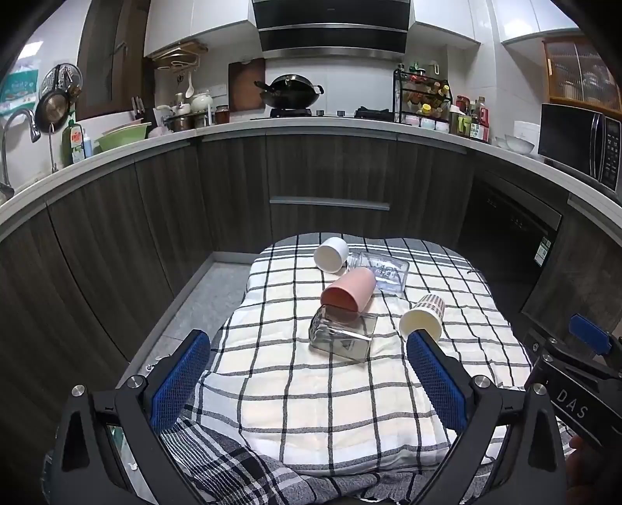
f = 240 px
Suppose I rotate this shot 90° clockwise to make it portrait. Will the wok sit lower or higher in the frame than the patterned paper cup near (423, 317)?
higher
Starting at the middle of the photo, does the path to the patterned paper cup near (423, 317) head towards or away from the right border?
towards
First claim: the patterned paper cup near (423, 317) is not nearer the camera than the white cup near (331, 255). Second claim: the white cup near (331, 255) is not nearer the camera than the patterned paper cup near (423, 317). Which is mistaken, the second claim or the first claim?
the first claim
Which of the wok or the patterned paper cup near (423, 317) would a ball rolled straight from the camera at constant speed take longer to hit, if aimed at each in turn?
the wok
